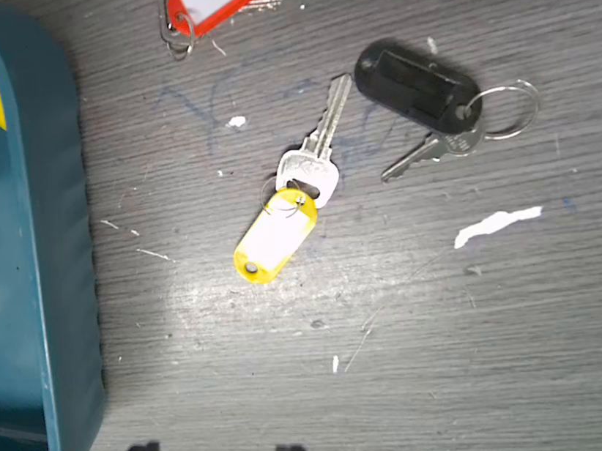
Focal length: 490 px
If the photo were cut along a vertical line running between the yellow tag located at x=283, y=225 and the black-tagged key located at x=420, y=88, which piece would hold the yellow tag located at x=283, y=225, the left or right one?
left
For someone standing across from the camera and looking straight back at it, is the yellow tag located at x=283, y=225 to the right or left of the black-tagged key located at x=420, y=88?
right
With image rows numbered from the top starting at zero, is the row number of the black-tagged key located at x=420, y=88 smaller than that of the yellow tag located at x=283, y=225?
yes
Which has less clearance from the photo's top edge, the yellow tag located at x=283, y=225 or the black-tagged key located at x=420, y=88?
the black-tagged key
